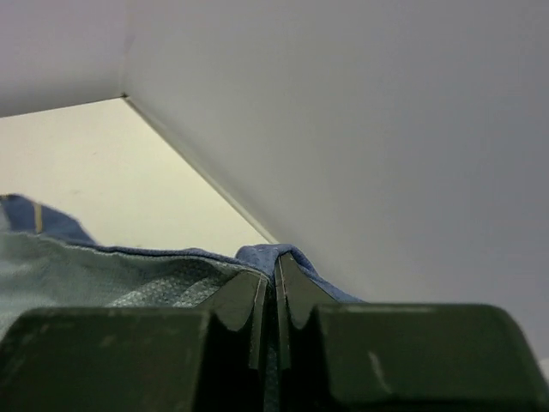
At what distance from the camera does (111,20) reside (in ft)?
2.894

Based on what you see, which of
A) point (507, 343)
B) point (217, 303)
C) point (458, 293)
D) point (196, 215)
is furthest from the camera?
point (196, 215)

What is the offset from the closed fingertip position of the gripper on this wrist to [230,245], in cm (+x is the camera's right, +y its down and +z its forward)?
(-9.6, 6.4, 62.6)

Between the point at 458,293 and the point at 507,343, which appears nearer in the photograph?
the point at 507,343

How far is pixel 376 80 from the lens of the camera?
0.547 meters

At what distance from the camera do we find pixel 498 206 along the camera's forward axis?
0.496 m

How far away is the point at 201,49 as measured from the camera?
2.585 feet

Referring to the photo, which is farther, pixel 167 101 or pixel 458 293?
pixel 167 101

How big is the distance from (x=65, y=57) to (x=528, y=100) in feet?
3.323

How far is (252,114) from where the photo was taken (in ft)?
2.482

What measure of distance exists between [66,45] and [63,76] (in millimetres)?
89

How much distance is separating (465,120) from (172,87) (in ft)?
2.394

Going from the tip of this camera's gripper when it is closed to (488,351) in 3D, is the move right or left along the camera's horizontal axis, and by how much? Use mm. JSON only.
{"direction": "right", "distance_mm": 19}

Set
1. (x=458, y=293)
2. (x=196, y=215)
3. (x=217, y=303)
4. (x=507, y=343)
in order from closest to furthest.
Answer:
(x=507, y=343)
(x=217, y=303)
(x=458, y=293)
(x=196, y=215)

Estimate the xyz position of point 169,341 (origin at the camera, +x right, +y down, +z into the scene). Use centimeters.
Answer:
(-1.1, 1.4, 3.5)

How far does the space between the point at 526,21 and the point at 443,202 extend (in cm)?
26.6

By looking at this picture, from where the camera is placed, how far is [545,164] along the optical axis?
1.449 feet

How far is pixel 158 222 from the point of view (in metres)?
0.742

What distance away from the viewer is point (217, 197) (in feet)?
2.855

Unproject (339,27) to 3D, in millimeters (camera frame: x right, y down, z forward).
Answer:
(113, -303, 555)

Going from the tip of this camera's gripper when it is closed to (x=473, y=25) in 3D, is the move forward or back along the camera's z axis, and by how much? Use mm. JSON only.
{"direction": "forward", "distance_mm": 289}

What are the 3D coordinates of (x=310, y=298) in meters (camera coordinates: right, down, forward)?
(0.010, 0.023, 0.085)

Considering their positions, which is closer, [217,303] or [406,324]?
[406,324]

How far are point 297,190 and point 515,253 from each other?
414 millimetres

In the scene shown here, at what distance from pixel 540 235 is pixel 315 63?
0.451m

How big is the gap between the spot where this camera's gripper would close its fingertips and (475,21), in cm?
47.6

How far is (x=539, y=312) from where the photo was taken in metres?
0.511
